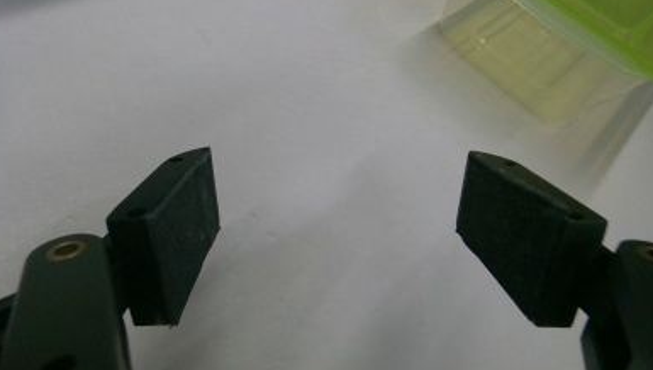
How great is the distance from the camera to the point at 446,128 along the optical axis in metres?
0.17

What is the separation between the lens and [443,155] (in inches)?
6.44

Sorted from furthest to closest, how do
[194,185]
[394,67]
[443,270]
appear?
1. [394,67]
2. [443,270]
3. [194,185]

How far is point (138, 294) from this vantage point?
0.07 metres

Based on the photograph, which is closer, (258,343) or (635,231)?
(258,343)

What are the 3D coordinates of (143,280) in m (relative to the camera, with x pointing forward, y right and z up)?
(0.071, -0.036, -0.019)

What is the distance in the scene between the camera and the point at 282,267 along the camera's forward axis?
12.1cm

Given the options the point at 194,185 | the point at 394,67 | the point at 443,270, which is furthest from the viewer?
the point at 394,67

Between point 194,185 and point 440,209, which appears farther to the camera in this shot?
point 440,209

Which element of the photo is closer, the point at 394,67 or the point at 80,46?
the point at 80,46

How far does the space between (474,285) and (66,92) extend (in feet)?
0.55

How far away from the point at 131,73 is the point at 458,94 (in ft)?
0.49

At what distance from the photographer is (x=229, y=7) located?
0.577ft

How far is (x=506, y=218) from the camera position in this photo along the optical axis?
0.09 meters

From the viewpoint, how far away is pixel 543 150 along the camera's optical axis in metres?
0.18

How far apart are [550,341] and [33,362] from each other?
14.9cm

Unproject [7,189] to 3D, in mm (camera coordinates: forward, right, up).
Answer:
(111, -100, -1)

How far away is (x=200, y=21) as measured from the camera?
0.17 meters

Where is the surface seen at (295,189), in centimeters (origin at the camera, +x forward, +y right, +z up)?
(13.7, -1.1, -0.2)

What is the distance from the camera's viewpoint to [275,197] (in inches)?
5.24

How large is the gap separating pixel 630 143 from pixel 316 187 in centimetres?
18.0

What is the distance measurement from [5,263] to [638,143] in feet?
0.93

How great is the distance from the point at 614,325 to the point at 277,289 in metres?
0.08
